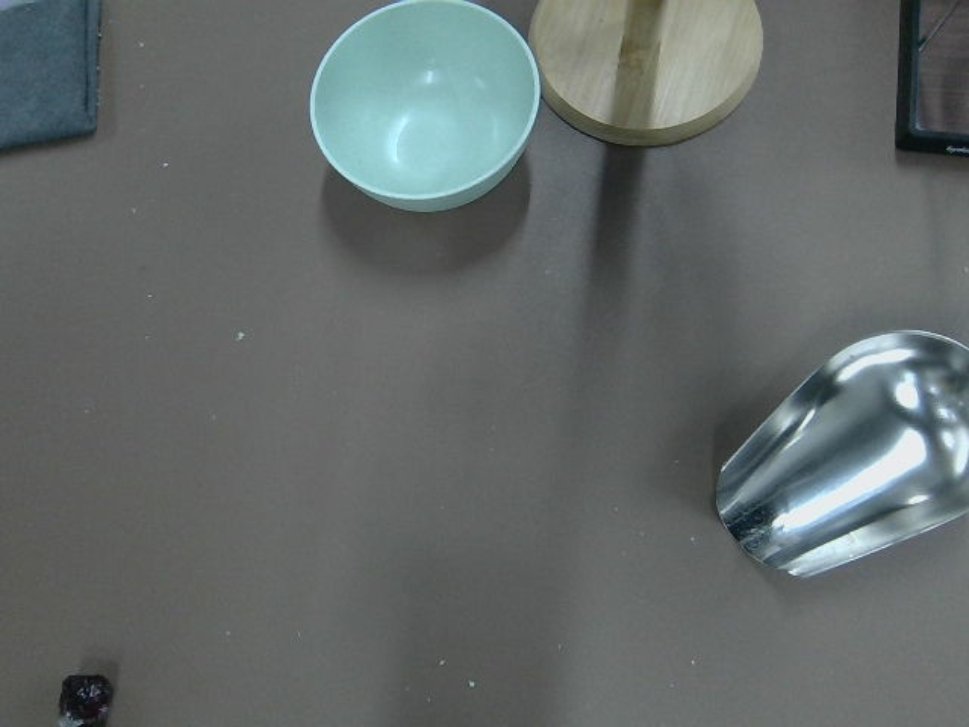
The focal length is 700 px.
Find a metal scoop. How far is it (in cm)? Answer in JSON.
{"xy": [856, 468], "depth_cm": 35.8}
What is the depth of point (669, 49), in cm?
44.4
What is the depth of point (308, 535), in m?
0.403
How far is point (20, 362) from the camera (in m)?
0.448
